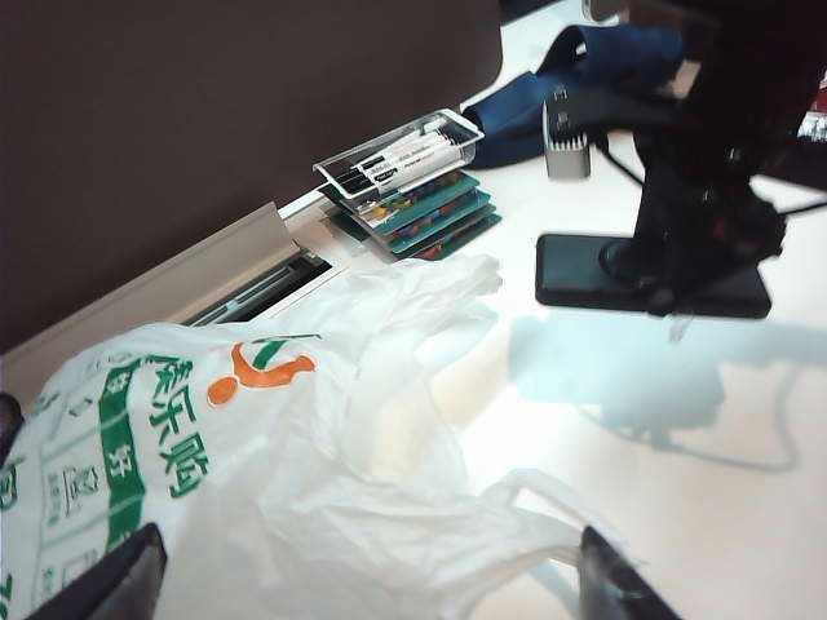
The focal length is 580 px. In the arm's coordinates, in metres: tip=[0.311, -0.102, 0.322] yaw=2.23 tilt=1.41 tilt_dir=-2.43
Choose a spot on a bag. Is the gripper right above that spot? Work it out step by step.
Bag: at (323, 452)
Spot straight below the gripper: below the picture
Offset right in the picture ≈ -0.065 m
Offset up in the picture ≈ 0.106 m
Picture right, in the arm's axes = (cos(yaw), sin(yaw)) = (cos(2.23), sin(2.23)) = (-0.612, 0.790)
Picture up, in the arm's axes = (-sin(yaw), cos(yaw)) = (-0.790, -0.612)
Move = offset right × picture right + offset up × picture up = -0.065 × (-0.612, 0.790) + 0.106 × (-0.790, -0.612) = (-0.044, -0.116) m
Target = tip + move = (0.311, -0.102) + (-0.044, -0.116) = (0.267, -0.218) m
Distance to move = √((-0.044)² + (-0.116)²) = 0.124 m
Lined up (within 0.02 m)? 0.124 ≥ 0.02, so no
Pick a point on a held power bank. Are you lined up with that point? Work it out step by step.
Held power bank: at (578, 273)
Spot straight below the gripper: below the picture
Offset right in the picture ≈ 0.066 m
Offset up in the picture ≈ 0.264 m
Picture right, in the arm's axes = (cos(yaw), sin(yaw)) = (cos(2.23), sin(2.23)) = (-0.612, 0.790)
Picture up, in the arm's axes = (-sin(yaw), cos(yaw)) = (-0.790, -0.612)
Move = offset right × picture right + offset up × picture up = 0.066 × (-0.612, 0.790) + 0.264 × (-0.790, -0.612) = (-0.249, -0.109) m
Target = tip + move = (0.311, -0.102) + (-0.249, -0.109) = (0.062, -0.211) m
Distance to move = √((-0.249)² + (-0.109)²) = 0.272 m
Lined up (within 0.02 m)? 0.272 ≥ 0.02, so no
